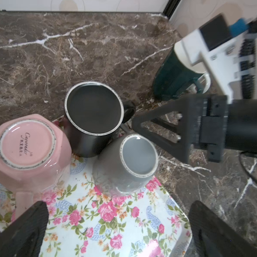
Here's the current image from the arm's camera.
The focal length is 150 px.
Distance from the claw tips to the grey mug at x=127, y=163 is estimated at 7.7 cm.
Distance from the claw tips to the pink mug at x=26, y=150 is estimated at 9.9 cm.
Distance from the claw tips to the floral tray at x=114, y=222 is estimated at 16.4 cm.
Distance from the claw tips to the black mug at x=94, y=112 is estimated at 12.2 cm.
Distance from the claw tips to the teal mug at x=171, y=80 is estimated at 29.2 cm.
